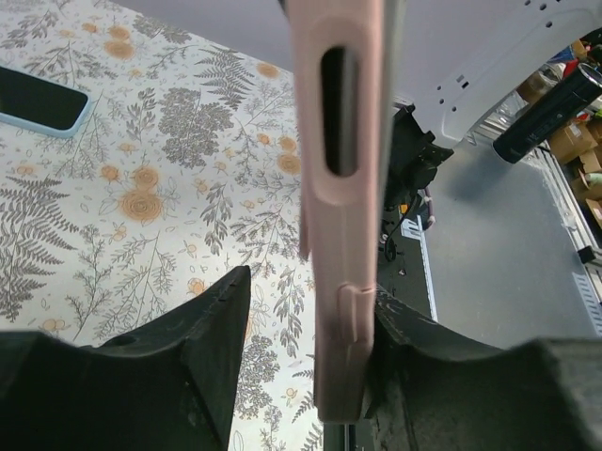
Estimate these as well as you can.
> Tell me the distance from the viewpoint to the light blue case seen at (42, 100). Report lengths in mm. Return JSON.
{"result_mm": 432}
> How far is point (139, 163) from where the picture was taken? Report lengths in mm. Return JSON.
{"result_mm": 447}
> how far past point (26, 188) is point (257, 67), depth-wise
Report lengths in mm. Return JSON.
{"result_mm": 266}
> Need depth of the phone case seen at (340, 188) from the camera. Report lengths in mm. Return JSON.
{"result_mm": 62}
> distance from point (193, 60) to the light blue case seen at (42, 100)? Report lengths in mm. Return JSON.
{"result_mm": 237}
> What's the distance from my viewpoint to point (125, 203)? Report lengths in mm. Return JSON.
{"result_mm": 413}
